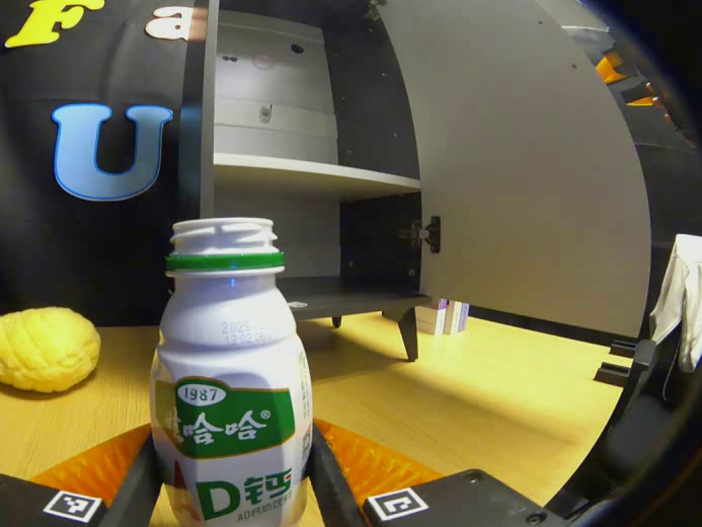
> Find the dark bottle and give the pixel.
I can't see the dark bottle here.
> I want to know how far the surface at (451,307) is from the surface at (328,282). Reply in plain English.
Best guess: 300 millimeters.
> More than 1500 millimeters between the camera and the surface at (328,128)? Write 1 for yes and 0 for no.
0
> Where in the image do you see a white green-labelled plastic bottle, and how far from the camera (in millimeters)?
(230,389), 80 millimeters
